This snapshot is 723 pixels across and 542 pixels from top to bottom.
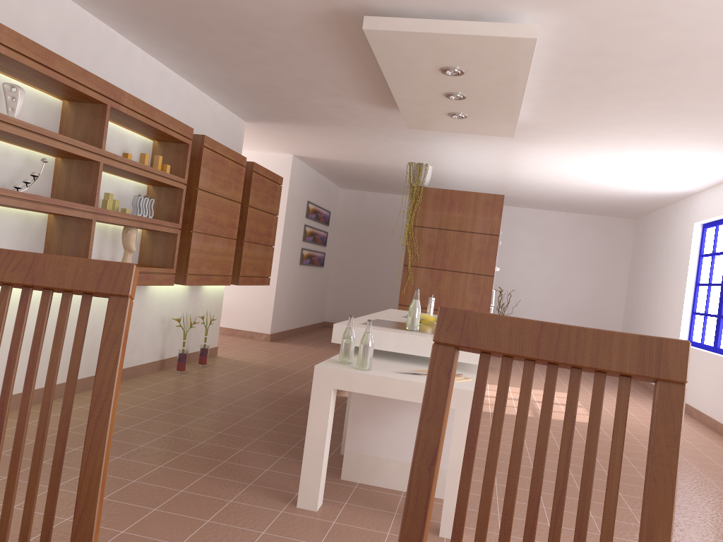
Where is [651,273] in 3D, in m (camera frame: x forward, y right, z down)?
(8.96, 4.15, 0.04)

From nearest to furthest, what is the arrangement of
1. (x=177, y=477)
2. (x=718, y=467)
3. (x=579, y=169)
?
(x=177, y=477) → (x=718, y=467) → (x=579, y=169)

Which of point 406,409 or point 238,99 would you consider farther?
point 238,99

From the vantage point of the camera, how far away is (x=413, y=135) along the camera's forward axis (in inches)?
247

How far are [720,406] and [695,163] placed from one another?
7.60 feet

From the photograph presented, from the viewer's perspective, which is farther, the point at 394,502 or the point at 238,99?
the point at 238,99

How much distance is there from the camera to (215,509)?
269cm

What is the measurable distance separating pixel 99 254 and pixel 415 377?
2.56 metres

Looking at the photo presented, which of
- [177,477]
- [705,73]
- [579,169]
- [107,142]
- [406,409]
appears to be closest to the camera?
[177,477]

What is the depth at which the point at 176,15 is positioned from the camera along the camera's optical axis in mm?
3819

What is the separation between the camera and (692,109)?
4.36 metres

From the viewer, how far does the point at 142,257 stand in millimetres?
4762

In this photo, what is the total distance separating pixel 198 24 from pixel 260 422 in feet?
8.52

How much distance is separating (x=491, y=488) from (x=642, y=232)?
32.5 feet

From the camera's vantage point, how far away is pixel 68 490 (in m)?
2.68

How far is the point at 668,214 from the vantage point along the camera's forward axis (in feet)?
27.7

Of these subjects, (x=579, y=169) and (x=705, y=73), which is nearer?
(x=705, y=73)

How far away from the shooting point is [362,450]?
10.6ft

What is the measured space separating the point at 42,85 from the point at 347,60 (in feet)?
6.20

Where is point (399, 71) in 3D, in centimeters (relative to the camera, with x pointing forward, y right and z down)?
(391, 24, -125)

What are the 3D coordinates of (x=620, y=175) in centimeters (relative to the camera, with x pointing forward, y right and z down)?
(692, 286, -106)

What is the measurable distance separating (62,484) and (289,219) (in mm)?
5980

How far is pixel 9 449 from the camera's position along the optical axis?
3090 mm
